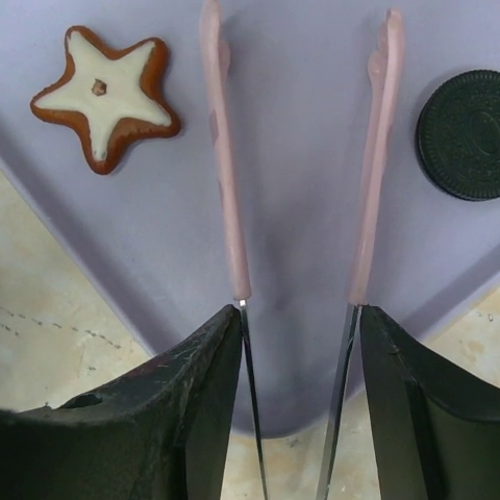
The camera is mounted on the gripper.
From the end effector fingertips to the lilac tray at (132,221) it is 7.1 centimetres.
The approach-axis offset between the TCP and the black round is 5.8 centimetres.
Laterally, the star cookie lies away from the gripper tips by 6.6 centimetres left.
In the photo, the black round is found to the right of the gripper.
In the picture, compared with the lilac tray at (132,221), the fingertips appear lower.
